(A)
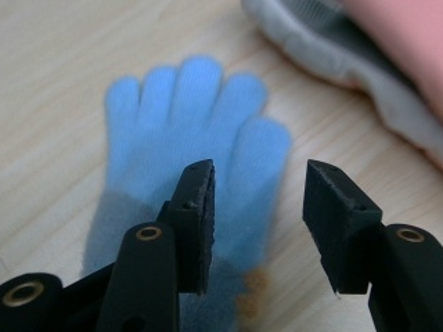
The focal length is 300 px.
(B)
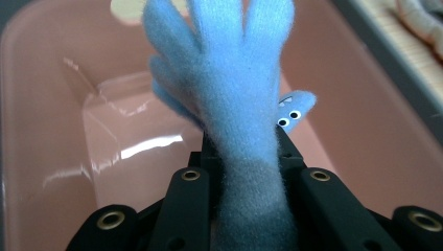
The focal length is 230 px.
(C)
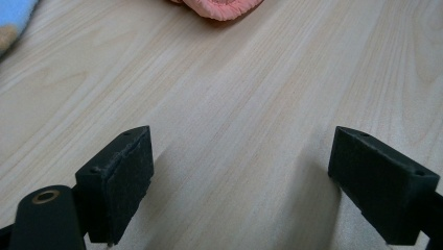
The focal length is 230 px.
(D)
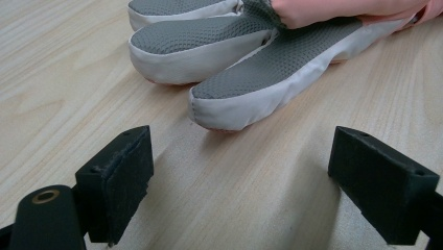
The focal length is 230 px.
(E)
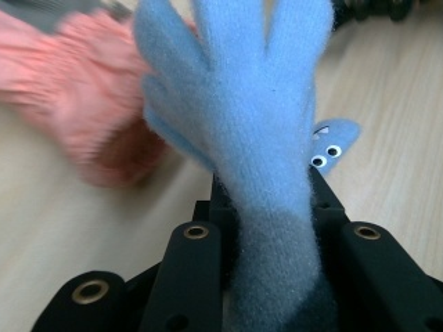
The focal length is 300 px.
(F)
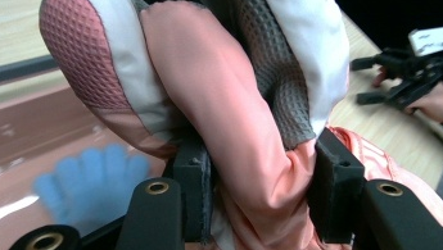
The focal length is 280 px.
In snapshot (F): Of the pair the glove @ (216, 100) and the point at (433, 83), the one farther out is the point at (433, 83).
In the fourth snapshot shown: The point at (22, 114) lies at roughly 11.7 centimeters from the camera.
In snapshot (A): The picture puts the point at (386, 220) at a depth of 11.5 centimeters.
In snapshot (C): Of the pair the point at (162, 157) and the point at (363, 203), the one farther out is the point at (162, 157).
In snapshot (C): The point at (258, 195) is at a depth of 9.9 centimeters.
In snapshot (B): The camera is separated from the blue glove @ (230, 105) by 8.0 centimeters.
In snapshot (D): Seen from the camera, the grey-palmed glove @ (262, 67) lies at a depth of 10.1 centimeters.
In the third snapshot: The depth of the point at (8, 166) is 10.4 centimeters.
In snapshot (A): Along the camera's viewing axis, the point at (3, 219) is 13.4 centimeters out.
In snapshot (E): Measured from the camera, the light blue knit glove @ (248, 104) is 8.1 centimeters away.
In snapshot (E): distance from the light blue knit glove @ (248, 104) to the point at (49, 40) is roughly 12.1 centimeters
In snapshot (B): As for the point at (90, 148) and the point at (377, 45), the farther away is the point at (90, 148).
